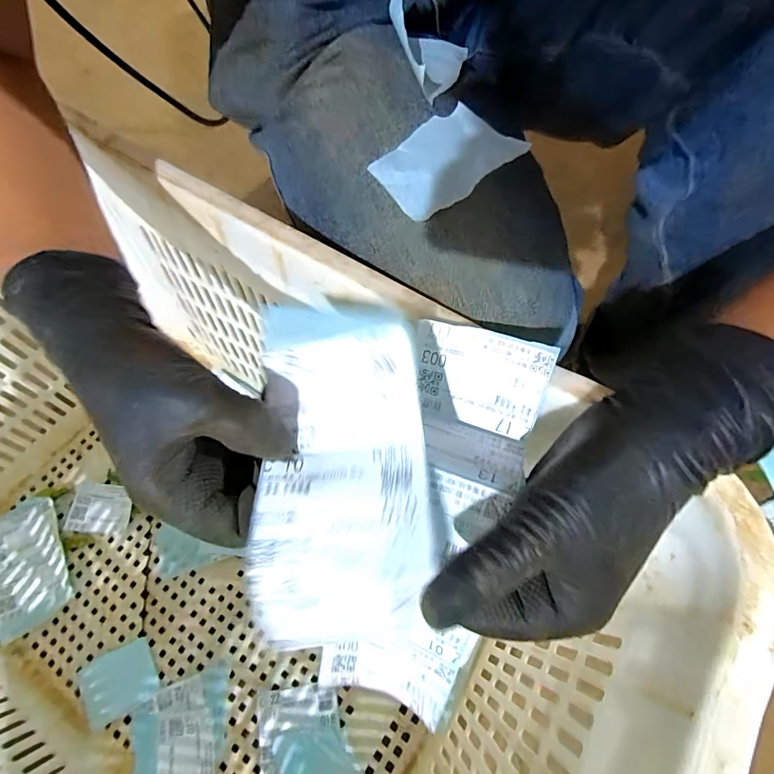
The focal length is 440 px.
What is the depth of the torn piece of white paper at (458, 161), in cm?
24.9
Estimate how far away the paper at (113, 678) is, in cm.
40.7
